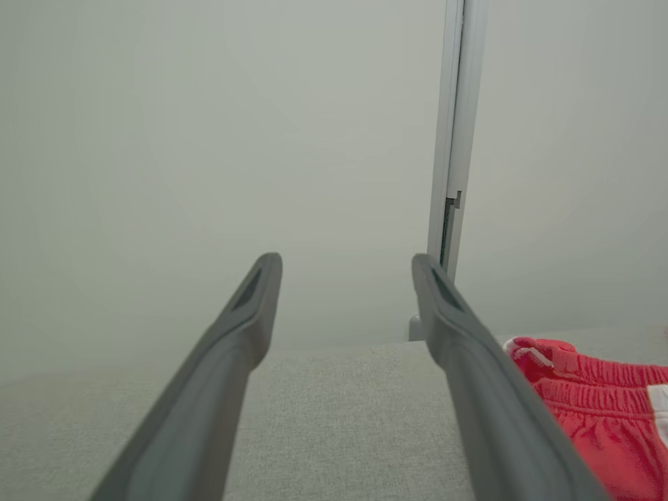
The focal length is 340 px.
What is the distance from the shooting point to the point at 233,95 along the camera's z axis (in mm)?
560

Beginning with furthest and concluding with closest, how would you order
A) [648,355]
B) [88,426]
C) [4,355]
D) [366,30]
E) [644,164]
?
[4,355] → [644,164] → [366,30] → [648,355] → [88,426]

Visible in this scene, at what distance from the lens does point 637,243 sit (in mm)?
684

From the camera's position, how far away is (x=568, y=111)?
588 millimetres

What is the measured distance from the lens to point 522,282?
706 mm

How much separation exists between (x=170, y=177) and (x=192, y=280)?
0.644 feet

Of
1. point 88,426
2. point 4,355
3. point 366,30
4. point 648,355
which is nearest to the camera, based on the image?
point 88,426

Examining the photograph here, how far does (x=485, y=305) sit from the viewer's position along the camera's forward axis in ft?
2.371

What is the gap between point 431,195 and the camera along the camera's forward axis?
635mm

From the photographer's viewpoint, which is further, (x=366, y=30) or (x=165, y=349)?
(x=165, y=349)

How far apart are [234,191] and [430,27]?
0.434m

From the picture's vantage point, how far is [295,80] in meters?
0.556

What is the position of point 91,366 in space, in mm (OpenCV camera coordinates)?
(-496, 238, 722)

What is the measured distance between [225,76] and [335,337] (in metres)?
0.526

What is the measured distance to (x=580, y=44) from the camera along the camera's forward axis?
0.549 m

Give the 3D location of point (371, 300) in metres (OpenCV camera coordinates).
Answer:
(0.079, 0.103, 0.702)

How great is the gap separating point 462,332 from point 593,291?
0.855 metres

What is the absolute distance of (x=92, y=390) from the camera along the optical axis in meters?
0.370

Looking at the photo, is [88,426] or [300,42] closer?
[88,426]

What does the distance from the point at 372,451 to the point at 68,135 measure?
0.657 meters

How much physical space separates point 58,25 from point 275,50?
330mm

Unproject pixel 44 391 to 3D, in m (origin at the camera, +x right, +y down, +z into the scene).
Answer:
(-0.309, 0.151, 0.375)

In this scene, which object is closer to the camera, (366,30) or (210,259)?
(366,30)
